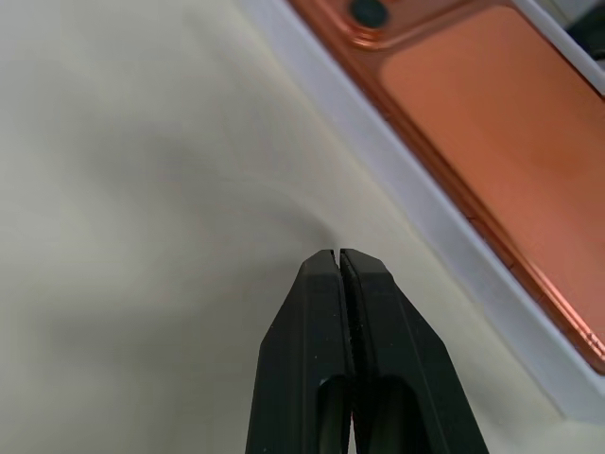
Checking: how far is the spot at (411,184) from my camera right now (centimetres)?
10.5 cm.
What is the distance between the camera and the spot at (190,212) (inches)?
4.0 in.
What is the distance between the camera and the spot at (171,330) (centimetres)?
8.9 cm.
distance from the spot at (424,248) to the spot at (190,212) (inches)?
2.8 in.
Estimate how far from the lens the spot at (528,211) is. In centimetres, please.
9.7 cm.
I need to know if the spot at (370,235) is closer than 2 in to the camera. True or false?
False.
